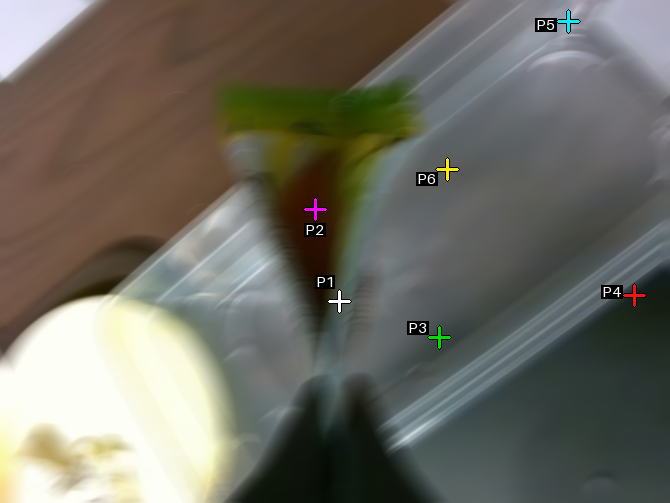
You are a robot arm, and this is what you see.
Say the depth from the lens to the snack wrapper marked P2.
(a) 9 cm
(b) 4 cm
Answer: a
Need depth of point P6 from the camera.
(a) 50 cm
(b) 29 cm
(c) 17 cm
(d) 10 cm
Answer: b
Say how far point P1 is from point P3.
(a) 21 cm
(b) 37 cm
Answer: a
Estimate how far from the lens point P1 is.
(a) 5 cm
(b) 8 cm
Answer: b
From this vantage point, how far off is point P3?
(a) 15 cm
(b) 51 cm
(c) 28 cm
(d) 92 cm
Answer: c
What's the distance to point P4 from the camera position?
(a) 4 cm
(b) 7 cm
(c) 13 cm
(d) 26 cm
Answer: d
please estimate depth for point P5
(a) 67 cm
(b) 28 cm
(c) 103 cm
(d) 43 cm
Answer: b
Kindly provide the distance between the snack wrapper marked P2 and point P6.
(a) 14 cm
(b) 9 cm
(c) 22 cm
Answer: c
